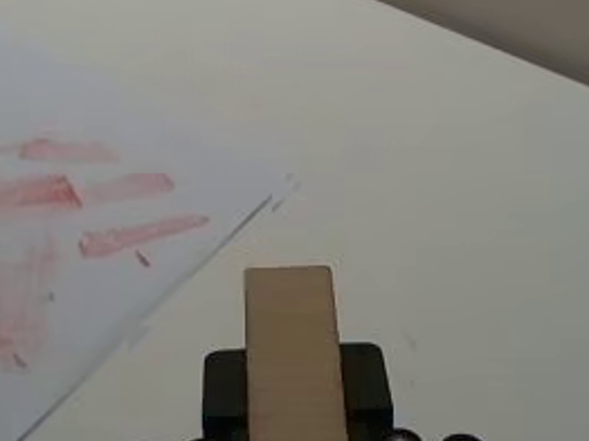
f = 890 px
- Is a small pale wooden block in the frame?
- Yes.
- What distance is the spot at pixel (479, 167) from the camera at in cm?
- 31.5 centimeters.
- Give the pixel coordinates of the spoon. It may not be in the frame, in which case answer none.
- none
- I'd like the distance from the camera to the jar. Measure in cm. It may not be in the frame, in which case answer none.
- none
- Along the viewing direction, how far away is the spot at pixel (120, 428) in cm?
- 22.7 centimeters.
